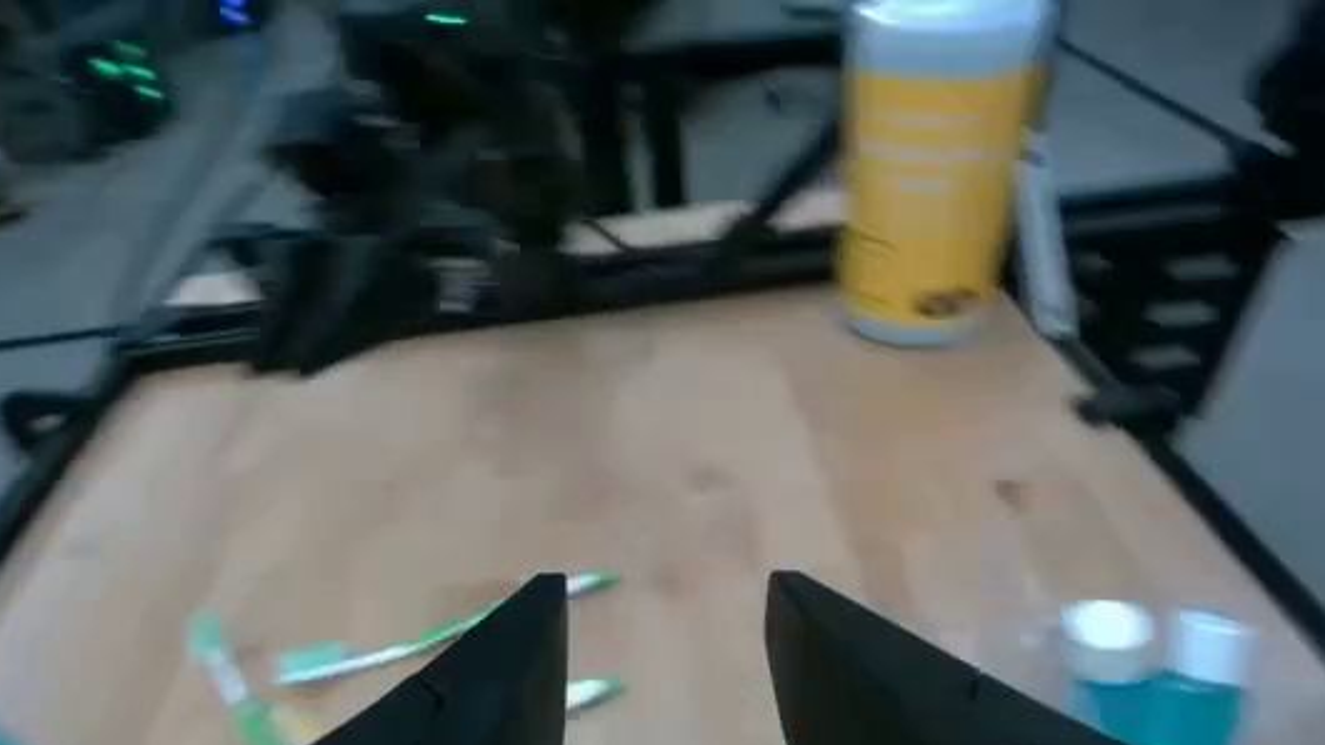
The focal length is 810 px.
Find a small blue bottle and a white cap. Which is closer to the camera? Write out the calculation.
Small blue bottle: pixel (1198, 691), depth ≈ 27.7 cm
White cap: pixel (1106, 623), depth ≈ 31.2 cm
Comparison: 27.7 < 31.2
Closer: small blue bottle
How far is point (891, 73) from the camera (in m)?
0.48
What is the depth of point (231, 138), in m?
4.23
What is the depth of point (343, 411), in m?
0.62
